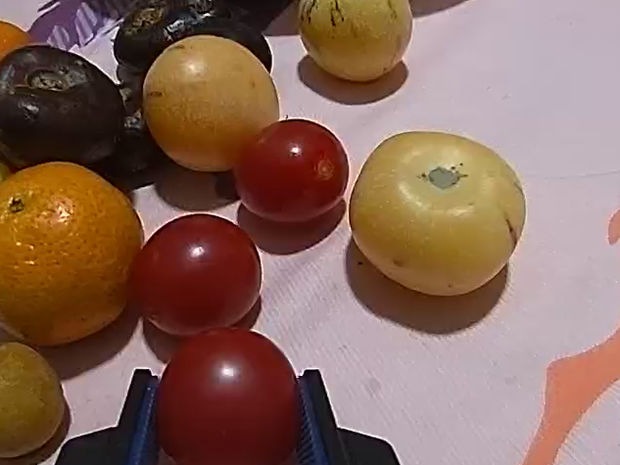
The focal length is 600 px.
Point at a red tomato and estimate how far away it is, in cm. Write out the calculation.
Location: (226, 407)
Edge pixels: (157, 406), (298, 406)
Apparent size = 298 - 157 = 141 px
Actual size ≈ 2.7 cm
Distance = focal length * actual size / apparent size = 600 * 2.7 / 141 = 11.5 cm
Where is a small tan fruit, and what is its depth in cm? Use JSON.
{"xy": [6, 399], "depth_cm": 12.5}
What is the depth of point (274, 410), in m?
0.107
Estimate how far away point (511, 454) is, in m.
0.115
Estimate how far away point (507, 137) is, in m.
0.179
